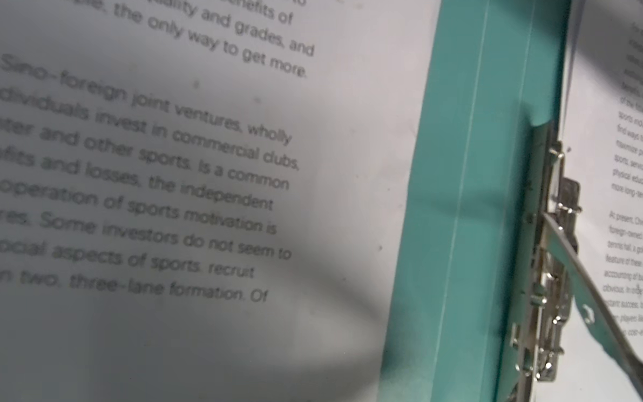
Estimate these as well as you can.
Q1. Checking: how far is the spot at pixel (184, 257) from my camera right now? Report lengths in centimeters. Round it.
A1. Depth: 9 centimeters.

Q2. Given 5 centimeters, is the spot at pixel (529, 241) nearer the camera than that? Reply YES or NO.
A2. NO.

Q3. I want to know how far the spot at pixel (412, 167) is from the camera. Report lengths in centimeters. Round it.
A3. Estimated at 11 centimeters.

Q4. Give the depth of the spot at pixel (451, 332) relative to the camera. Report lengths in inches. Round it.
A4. 4 inches from the camera.

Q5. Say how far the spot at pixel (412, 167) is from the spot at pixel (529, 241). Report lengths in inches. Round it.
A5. Roughly 2 inches.

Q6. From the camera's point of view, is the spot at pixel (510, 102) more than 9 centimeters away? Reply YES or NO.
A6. YES.

